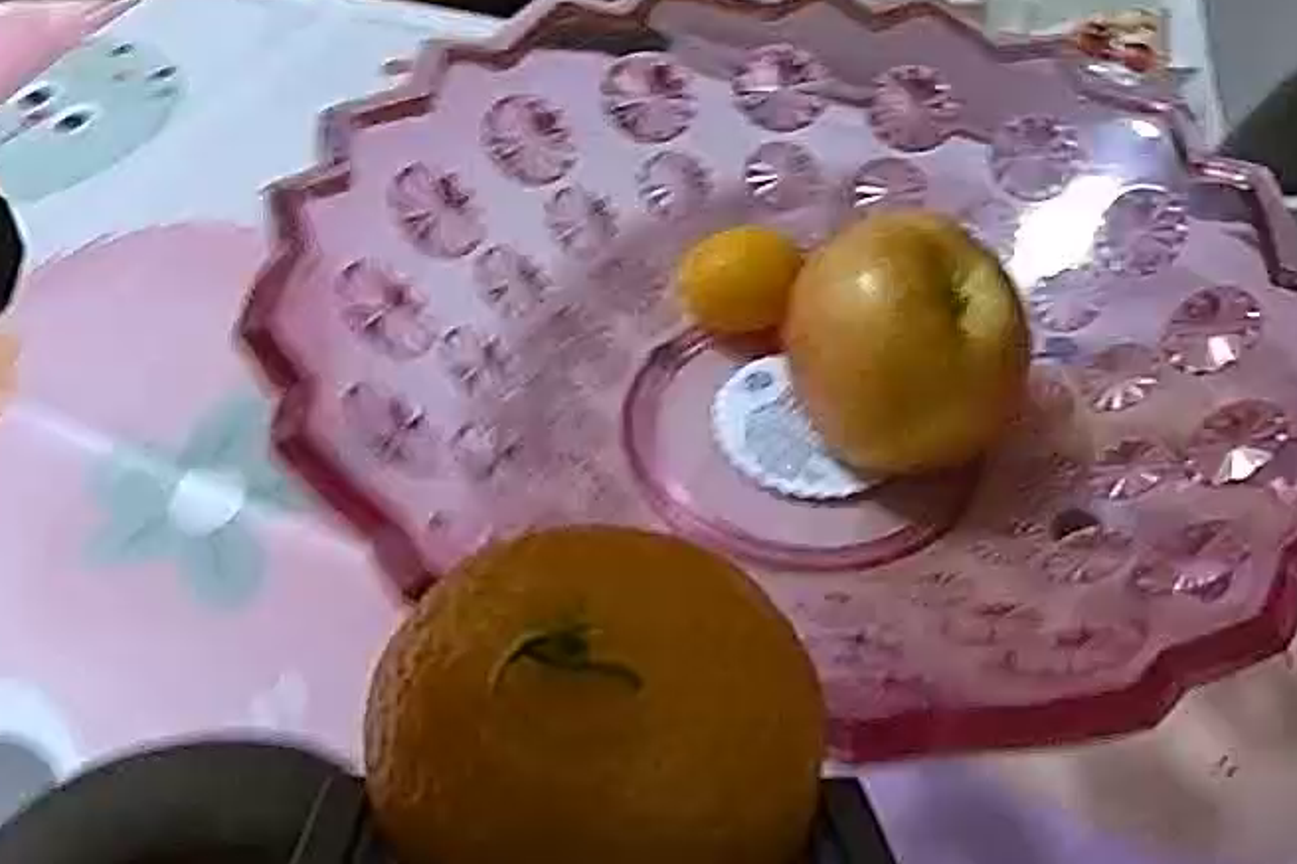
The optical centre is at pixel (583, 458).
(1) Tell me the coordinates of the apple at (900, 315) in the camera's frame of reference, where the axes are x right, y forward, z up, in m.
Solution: [0.074, 0.280, 0.043]
